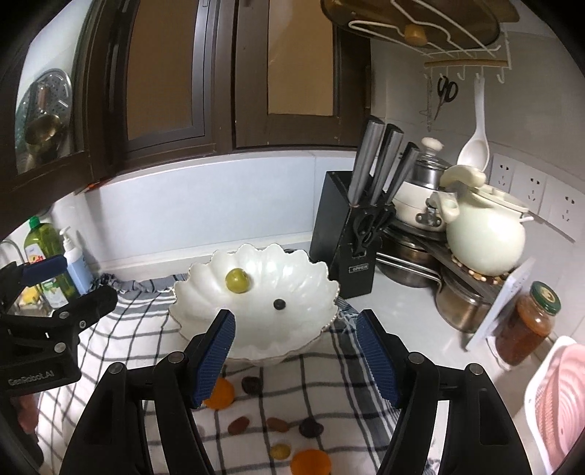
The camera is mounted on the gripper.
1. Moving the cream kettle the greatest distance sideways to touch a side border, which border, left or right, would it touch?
left
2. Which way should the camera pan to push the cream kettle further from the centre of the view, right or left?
left
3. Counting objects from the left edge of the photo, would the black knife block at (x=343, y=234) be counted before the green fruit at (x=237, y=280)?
no
